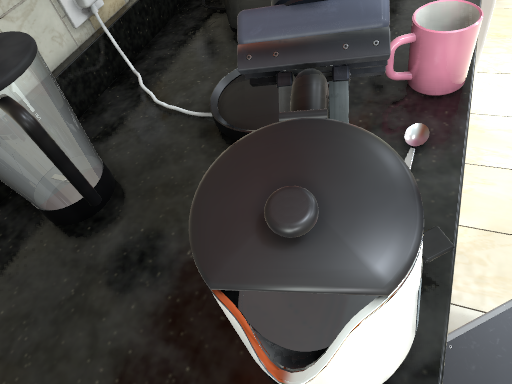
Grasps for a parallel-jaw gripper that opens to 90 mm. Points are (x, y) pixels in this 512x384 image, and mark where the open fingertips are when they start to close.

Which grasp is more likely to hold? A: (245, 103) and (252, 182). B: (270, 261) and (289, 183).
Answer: B

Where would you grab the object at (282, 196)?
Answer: [[247, 235], [342, 209]]

